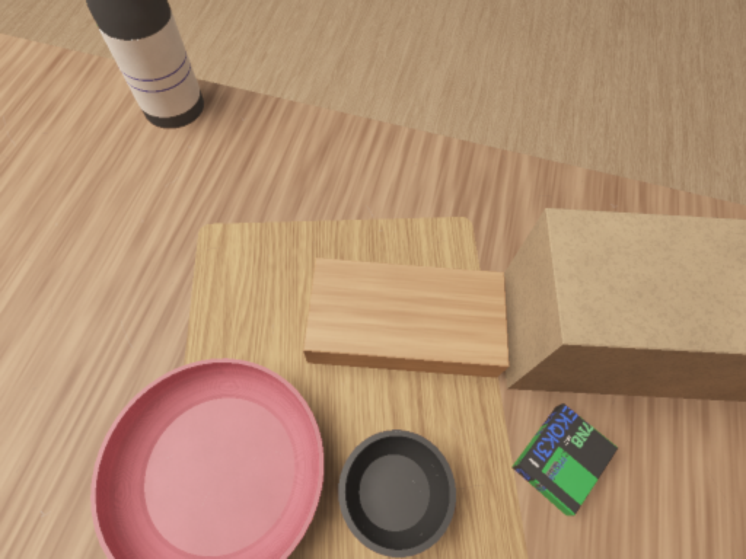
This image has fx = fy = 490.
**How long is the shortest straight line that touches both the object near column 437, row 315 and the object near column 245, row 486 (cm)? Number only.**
2.3

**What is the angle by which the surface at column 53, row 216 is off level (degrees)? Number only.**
0

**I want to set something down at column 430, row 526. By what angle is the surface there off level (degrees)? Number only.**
68

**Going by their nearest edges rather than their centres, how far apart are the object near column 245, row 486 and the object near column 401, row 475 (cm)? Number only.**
1.0

